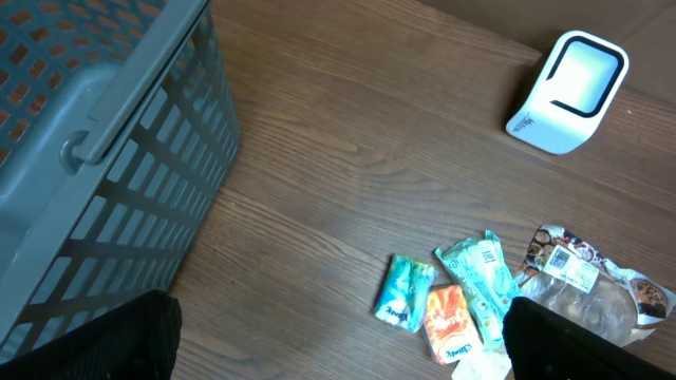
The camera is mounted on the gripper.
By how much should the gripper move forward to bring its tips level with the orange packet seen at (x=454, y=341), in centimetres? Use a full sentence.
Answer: Projected onto the approach axis, the distance from the fingertips to the orange packet seen at (x=454, y=341) comes to 19.2 cm.
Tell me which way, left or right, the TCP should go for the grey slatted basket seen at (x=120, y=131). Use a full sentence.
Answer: Horizontally, the grey slatted basket seen at (x=120, y=131) is offset from the gripper to the left.
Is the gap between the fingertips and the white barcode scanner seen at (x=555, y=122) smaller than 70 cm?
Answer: Yes.
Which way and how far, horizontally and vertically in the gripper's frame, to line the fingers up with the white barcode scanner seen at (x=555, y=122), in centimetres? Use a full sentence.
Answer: The alignment correction needed for the white barcode scanner seen at (x=555, y=122) in the gripper frame is 26.1 cm to the right and 3.5 cm down.
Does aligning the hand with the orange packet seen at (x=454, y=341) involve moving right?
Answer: Yes.
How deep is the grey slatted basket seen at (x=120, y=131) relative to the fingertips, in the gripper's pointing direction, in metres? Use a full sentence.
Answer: Measured along the approach axis, the fingertips are short of the grey slatted basket seen at (x=120, y=131) by 0.087 m.
